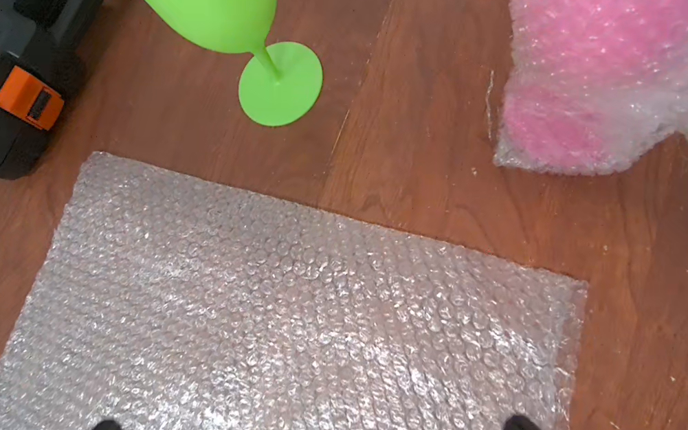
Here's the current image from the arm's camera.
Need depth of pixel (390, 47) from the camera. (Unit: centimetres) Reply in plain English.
Roughly 36.9 centimeters.
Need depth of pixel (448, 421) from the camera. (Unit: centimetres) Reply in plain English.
Roughly 29.1 centimeters.
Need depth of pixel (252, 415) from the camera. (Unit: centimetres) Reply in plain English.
Roughly 31.5 centimeters.
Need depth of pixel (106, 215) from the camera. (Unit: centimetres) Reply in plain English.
Roughly 38.1 centimeters.
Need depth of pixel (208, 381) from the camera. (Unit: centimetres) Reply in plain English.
Roughly 32.8 centimeters.
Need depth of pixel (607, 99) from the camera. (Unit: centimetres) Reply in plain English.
Roughly 22.1 centimeters.
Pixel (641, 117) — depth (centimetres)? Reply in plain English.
The camera is 23.0 centimeters from pixel (641, 117).
